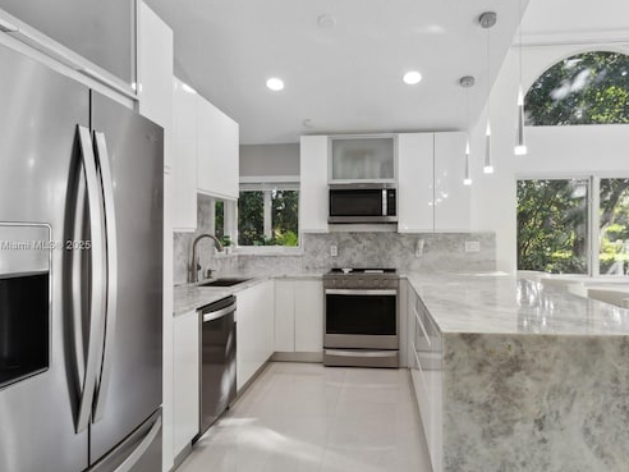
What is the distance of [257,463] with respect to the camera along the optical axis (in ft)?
7.70

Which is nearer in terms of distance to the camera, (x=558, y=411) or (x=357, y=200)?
(x=558, y=411)

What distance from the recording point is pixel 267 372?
158 inches

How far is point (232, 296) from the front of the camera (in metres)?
3.04

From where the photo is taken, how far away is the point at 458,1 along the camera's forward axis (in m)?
2.88

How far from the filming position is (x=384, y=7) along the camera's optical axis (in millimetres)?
2950

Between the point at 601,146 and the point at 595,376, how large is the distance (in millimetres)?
3947

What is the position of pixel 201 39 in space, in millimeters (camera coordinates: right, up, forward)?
(-870, 1523, 3370)

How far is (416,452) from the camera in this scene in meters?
2.41

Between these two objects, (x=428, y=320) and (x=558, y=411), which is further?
(x=428, y=320)

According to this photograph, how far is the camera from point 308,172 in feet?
14.7

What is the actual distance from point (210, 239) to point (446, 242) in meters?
2.51

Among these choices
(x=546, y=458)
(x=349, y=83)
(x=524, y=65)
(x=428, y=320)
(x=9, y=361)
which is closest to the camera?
(x=9, y=361)

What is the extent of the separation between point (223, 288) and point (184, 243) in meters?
0.67

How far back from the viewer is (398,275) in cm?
410

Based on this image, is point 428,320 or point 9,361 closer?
point 9,361

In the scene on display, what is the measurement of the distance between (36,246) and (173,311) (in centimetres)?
124

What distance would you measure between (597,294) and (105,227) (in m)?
3.31

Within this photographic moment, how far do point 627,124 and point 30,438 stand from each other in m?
5.54

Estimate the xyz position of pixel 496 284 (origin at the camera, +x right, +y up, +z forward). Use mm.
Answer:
(1283, -342, 2906)

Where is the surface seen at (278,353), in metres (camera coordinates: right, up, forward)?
(-0.37, -1.21, 4.34)

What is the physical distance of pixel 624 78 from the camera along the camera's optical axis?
14.9ft

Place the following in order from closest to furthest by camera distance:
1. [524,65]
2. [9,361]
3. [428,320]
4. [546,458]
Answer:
[9,361] < [546,458] < [428,320] < [524,65]
